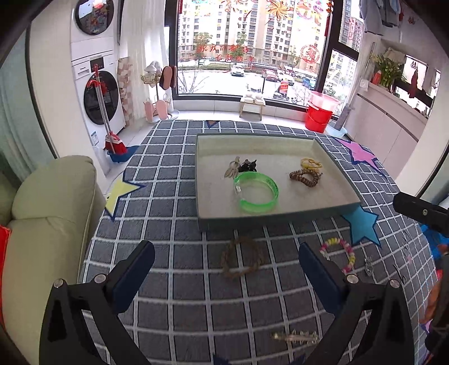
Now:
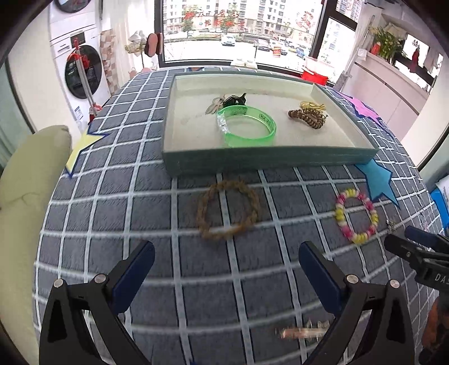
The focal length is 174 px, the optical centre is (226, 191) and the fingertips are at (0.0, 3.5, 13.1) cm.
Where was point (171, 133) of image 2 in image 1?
[200, 197]
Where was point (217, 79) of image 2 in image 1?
[232, 141]
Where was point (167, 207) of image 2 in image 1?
[200, 253]
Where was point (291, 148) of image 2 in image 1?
[288, 213]
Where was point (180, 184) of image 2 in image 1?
[208, 236]
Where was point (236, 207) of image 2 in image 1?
[247, 255]
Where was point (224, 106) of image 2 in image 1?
[239, 171]
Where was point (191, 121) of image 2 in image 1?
[213, 184]
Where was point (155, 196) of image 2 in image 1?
[191, 245]
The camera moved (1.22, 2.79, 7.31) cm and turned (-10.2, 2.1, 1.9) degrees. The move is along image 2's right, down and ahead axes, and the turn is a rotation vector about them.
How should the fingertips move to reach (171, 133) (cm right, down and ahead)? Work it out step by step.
Match in image 1: (200, 197)
Lens distortion: too large to triangulate
Estimated depth ≈ 18.2 cm
Right of the camera ≈ -6.2 cm
Down from the camera ≈ -6.6 cm
Offset = (right, down, depth) - fingertips = (-6.2, -6.6, 18.2) - (0.0, 3.5, 13.1) = (-6.2, -10.1, 5.1) cm
Would the fingertips close on that exact spot? no
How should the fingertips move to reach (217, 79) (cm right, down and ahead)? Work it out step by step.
Match in image 1: (232, 141)
Lens distortion: too large to triangulate
Estimated depth ≈ 25.8 cm
Right of the camera ≈ -1.5 cm
Down from the camera ≈ -19.7 cm
Offset = (right, down, depth) - fingertips = (-1.5, -19.7, 25.8) - (0.0, 3.5, 13.1) = (-1.5, -23.2, 12.7) cm
Would the fingertips close on that exact spot? no
